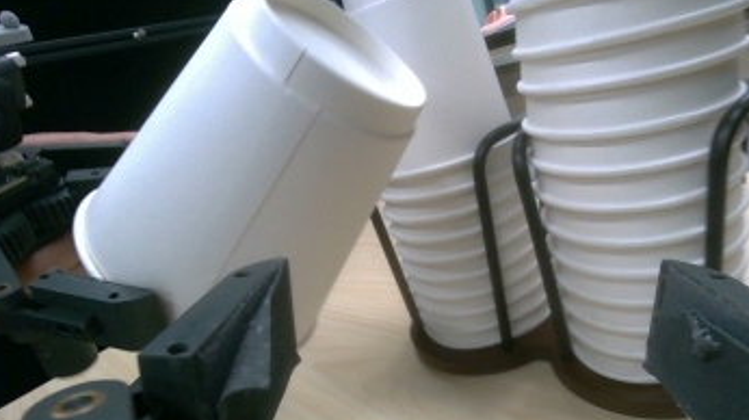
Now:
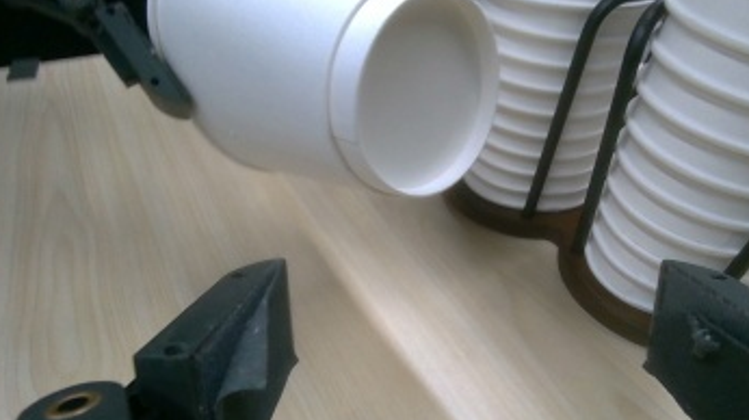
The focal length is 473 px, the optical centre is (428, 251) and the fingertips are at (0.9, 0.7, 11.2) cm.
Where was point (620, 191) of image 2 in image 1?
[574, 286]
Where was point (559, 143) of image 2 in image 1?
[502, 271]
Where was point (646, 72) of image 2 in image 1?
[540, 185]
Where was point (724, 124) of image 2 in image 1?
[622, 195]
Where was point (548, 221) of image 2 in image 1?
[529, 343]
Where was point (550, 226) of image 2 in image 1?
[533, 345]
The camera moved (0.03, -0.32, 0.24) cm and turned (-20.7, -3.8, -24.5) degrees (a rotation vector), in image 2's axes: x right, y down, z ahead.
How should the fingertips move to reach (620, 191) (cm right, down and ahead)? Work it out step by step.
Same point in image 1: (574, 286)
Lens distortion: small
With the camera's turn undone = (574, 286) rotated by (20.7, 3.8, 24.5) degrees = (619, 184)
Parallax in y = 184 - 191 = -7 px, too small to triangulate
Depth by eye ~ 20.6 cm
Right of the camera = (x - centre x) * depth / focal length = (620 - 428) * 20.6 / 473 = 8.4 cm
Down from the camera = (y - centre y) * depth / focal length = (191 - 251) * 20.6 / 473 = -2.6 cm
From the fingertips = (right, down, depth) - fingertips = (8.4, -2.6, 20.6) - (0.9, 0.7, 11.2) = (7.5, -3.3, 9.4) cm
Between the fingers? no
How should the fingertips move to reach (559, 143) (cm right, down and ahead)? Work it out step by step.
Same point in image 1: (502, 271)
Lens distortion: small
With the camera's turn undone = (502, 271) rotated by (20.7, 3.8, 24.5) degrees = (559, 138)
Parallax in y = 138 - 143 = -5 px, too small to triangulate
Depth by eye ~ 23.9 cm
Right of the camera = (x - centre x) * depth / focal length = (559 - 428) * 23.9 / 473 = 6.6 cm
Down from the camera = (y - centre y) * depth / focal length = (143 - 251) * 23.9 / 473 = -5.5 cm
From the fingertips = (right, down, depth) - fingertips = (6.6, -5.5, 23.9) - (0.9, 0.7, 11.2) = (5.7, -6.2, 12.7) cm
Between the fingers? no
